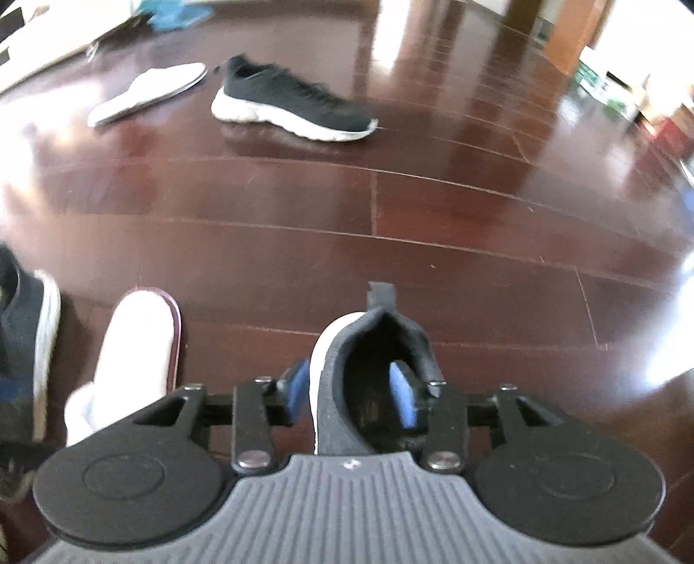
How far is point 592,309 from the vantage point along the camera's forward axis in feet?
1.30

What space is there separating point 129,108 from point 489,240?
0.73 m

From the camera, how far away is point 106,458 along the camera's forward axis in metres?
0.05

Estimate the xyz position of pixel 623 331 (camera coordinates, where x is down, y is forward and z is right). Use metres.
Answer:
(0.056, 0.385, 0.446)

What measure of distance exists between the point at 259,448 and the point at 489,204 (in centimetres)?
49.6

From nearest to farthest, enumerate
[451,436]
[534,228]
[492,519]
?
1. [492,519]
2. [451,436]
3. [534,228]

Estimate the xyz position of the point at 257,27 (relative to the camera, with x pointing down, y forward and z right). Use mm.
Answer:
(-971, 818, -336)

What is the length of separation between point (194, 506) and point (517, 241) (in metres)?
0.49

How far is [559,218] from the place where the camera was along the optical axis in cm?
47.8

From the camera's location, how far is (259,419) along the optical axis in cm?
7.5

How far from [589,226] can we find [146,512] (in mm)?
690

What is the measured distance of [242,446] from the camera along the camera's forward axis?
0.06 metres

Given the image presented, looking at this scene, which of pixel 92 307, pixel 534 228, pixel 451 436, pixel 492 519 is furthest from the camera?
pixel 534 228

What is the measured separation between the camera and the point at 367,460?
59 mm

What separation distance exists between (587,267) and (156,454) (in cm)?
58.6

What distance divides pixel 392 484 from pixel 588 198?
29.35 inches

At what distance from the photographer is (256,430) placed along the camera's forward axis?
70 millimetres

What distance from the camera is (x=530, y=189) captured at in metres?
0.50

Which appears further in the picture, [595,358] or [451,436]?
[595,358]

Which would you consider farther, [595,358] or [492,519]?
[595,358]

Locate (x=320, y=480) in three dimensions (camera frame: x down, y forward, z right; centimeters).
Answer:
(3.4, 5.3, -0.6)

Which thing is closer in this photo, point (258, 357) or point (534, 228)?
point (258, 357)

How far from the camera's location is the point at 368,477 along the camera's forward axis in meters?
0.05
